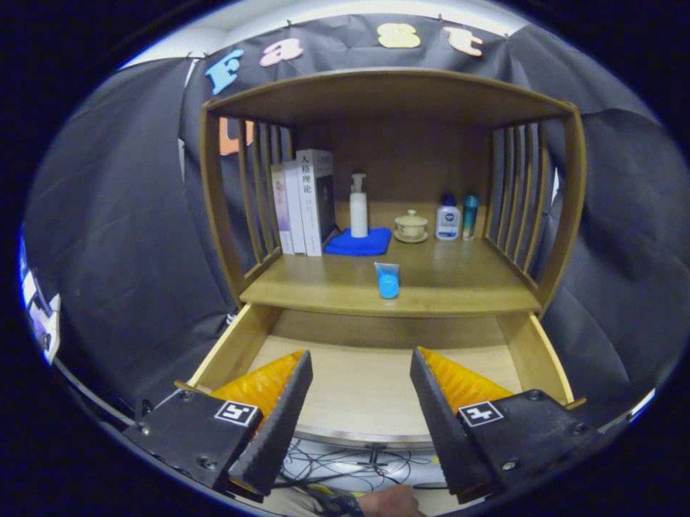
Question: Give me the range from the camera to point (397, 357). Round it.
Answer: approx. 36 cm

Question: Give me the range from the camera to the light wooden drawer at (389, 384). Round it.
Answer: approx. 31 cm

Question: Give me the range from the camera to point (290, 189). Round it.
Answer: approx. 46 cm

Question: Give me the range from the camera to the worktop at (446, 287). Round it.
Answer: approx. 36 cm

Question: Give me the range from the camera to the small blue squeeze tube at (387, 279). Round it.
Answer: approx. 34 cm

